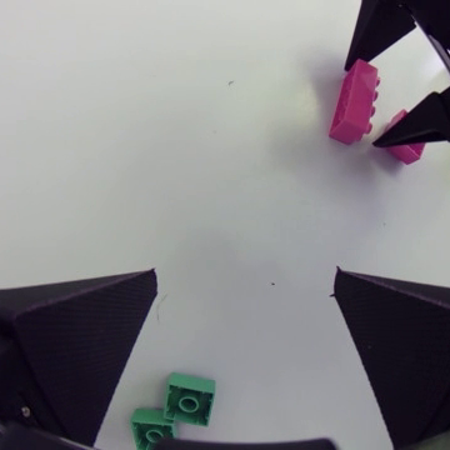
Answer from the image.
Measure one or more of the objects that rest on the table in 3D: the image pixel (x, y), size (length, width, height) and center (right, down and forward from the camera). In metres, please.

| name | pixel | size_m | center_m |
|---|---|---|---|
| green toy brick | [189, 399] | [0.038, 0.031, 0.024] | [-0.026, 0.120, 0.173] |
| pink toy brick | [350, 123] | [0.064, 0.024, 0.031] | [0.098, -0.093, 0.188] |

